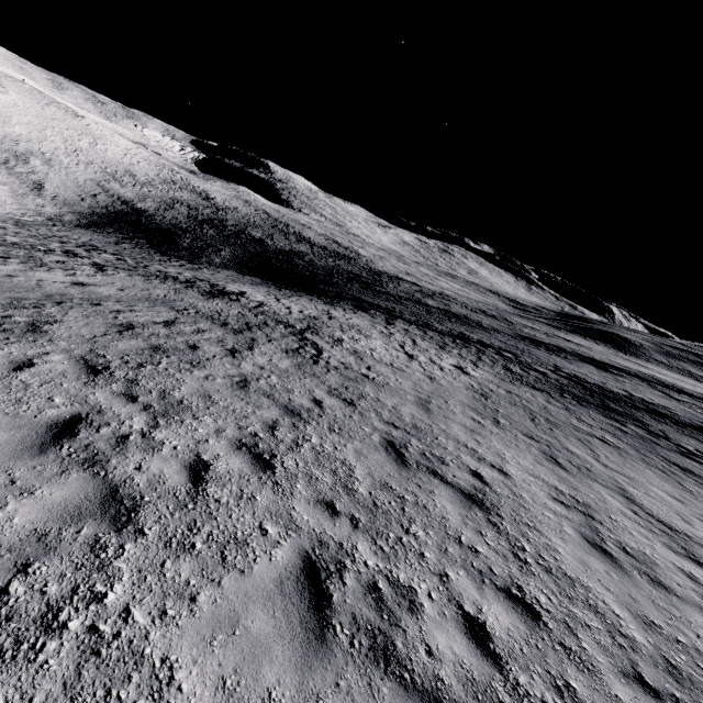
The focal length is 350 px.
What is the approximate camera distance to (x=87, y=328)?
904 cm

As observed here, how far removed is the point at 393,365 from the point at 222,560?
41.7 feet

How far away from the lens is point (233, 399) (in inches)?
303

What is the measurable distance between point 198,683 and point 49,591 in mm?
1517

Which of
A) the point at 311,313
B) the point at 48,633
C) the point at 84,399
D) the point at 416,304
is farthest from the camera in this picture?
the point at 416,304

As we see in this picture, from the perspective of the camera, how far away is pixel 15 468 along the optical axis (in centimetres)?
412

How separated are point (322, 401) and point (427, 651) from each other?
6077 millimetres

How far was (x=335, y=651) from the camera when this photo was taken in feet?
10.8

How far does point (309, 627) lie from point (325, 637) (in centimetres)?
18

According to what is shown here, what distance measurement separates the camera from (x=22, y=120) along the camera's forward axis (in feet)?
234

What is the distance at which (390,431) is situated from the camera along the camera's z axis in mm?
8664

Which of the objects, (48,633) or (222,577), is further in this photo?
(222,577)

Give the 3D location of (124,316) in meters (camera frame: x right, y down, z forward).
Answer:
(-7.12, -1.09, 11.04)

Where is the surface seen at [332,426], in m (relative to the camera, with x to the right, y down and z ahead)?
(-0.43, 1.69, 7.91)

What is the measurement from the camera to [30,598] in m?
2.92

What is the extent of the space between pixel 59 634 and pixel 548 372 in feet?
94.3

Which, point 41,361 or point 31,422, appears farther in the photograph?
point 41,361

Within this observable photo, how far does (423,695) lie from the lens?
3.17 metres

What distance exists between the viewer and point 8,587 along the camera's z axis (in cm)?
295

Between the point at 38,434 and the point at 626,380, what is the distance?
37.8 meters

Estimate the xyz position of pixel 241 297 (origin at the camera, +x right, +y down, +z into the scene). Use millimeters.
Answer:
(-7434, -3662, 23672)

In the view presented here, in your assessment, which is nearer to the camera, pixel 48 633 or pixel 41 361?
pixel 48 633

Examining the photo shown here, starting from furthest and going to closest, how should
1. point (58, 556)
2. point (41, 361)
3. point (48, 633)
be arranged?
point (41, 361)
point (58, 556)
point (48, 633)
